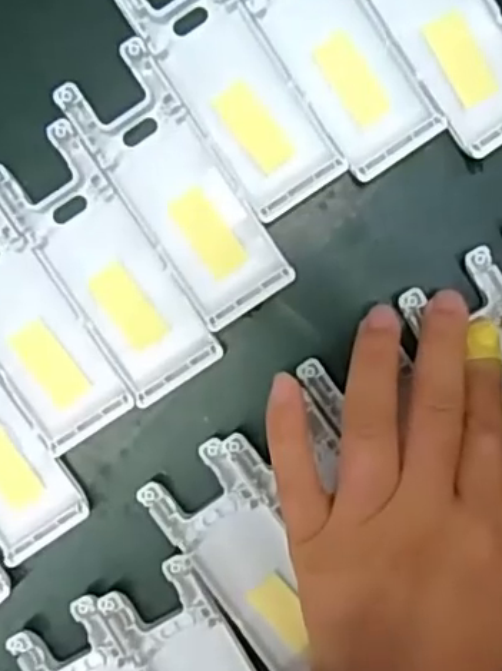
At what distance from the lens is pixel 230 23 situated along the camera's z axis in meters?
0.306

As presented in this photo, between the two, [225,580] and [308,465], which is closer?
[308,465]

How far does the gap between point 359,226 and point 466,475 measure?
0.339ft

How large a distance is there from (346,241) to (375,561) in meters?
0.122

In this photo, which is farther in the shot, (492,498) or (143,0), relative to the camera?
(143,0)

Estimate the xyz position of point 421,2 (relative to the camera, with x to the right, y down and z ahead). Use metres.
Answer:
(0.065, -0.126, 0.304)

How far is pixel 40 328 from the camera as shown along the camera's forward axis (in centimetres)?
31.4

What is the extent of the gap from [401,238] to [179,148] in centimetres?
9.3

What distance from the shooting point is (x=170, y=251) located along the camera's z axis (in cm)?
30.8

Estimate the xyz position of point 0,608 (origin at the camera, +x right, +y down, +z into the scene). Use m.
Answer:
(-0.102, 0.111, 0.321)

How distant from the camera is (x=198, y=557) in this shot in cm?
31.4

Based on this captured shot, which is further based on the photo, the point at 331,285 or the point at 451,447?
the point at 331,285

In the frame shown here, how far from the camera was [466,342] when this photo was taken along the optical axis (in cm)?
29.7

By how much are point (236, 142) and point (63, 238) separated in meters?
0.076

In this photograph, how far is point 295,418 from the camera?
10.87 inches

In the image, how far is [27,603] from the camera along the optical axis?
0.324 meters

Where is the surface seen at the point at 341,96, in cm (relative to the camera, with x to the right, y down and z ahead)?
(3.4, -9.1, 30.6)

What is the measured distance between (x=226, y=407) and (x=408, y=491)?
86mm

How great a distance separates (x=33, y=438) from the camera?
1.021 feet

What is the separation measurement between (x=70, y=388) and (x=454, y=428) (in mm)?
149

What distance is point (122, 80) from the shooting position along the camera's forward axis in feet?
0.996
